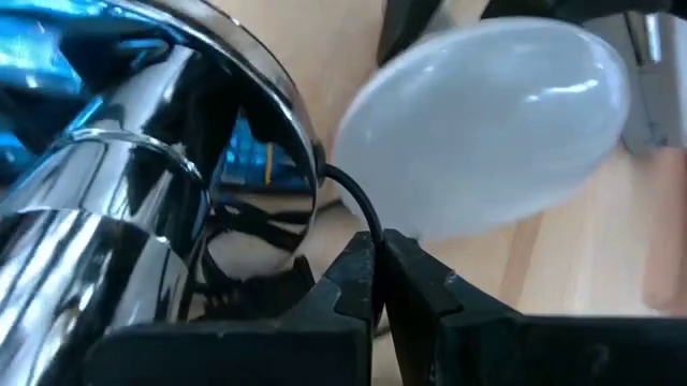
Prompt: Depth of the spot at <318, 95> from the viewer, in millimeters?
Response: Estimated at 168 mm.

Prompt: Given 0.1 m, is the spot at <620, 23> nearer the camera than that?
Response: No.

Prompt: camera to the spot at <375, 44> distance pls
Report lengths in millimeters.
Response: Looks like 184 mm.

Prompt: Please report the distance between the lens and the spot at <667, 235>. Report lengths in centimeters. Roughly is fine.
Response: Approximately 21 cm.

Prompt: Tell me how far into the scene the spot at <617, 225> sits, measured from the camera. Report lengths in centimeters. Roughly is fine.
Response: 20 cm.

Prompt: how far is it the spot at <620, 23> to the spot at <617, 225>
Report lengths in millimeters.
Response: That's roughly 130 mm.

